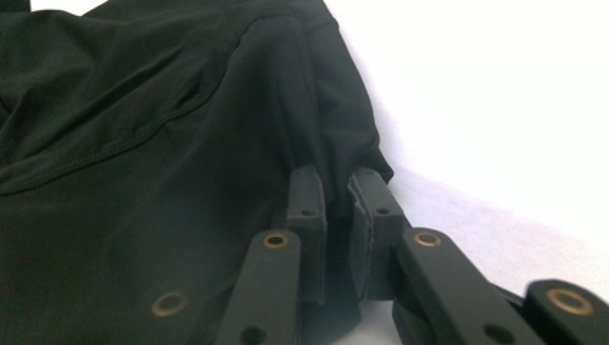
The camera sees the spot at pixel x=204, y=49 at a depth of 185 mm.
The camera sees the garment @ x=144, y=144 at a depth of 172 mm.
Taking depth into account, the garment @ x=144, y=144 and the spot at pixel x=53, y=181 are 55 mm apart.
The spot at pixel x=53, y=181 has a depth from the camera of 173 mm.
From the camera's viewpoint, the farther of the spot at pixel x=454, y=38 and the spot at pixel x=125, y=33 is the spot at pixel x=125, y=33.
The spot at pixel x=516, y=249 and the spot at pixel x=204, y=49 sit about 185 mm from each other.
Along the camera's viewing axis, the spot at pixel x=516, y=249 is 114 mm out.
